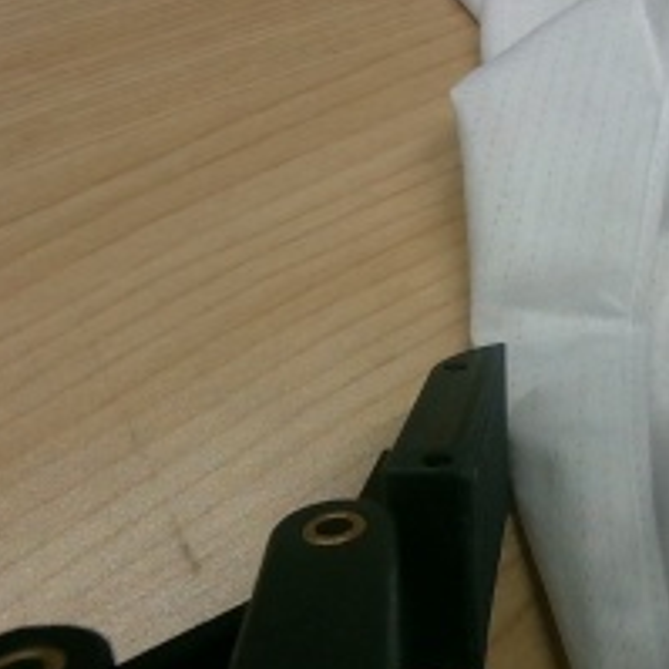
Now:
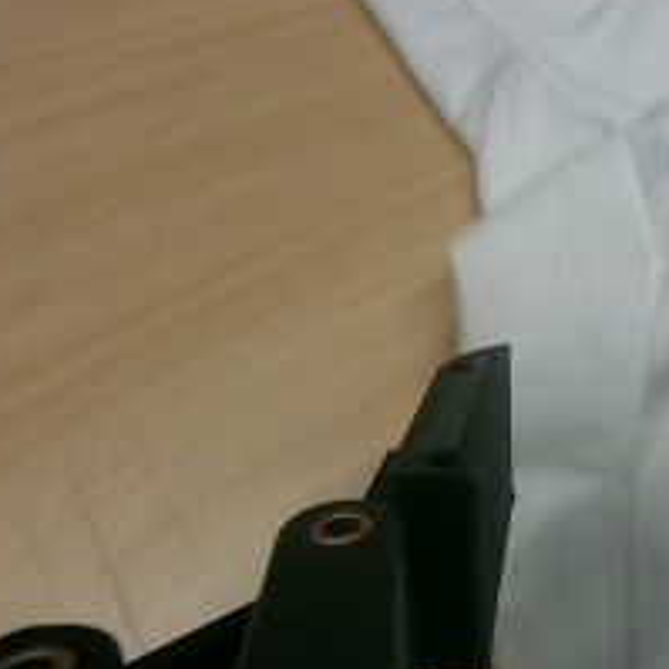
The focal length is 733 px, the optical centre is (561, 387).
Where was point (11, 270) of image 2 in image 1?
[5, 112]
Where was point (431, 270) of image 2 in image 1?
[438, 115]
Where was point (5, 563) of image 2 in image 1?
[7, 380]
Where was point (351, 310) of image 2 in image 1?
[356, 151]
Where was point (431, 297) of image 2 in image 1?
[438, 140]
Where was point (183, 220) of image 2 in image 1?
[181, 67]
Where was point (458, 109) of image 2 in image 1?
out of view
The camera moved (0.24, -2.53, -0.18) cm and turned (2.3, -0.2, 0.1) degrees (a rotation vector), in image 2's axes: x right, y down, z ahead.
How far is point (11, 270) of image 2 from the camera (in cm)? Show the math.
Same point in image 1: (5, 112)
Lens distortion: too large to triangulate
Depth by eye ≈ 15.1 cm
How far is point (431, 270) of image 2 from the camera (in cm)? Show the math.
Same point in image 1: (438, 115)
Lens distortion: small
With the camera's turn undone = (438, 115) rotated by (-2.3, 0.2, -0.1) degrees = (442, 148)
Disparity in y = 148 - 270 = -122 px
Pixels from centre = 148 - 387 = -239 px
Depth = (focal length * move down - pixels from centre * move ahead) / disparity = (733 * (-2.53) - (-239) * (-0.18)) / (-122) = (-1854.49 - 43.02) / (-122) = -1897.51 / (-122) = 15.6 cm
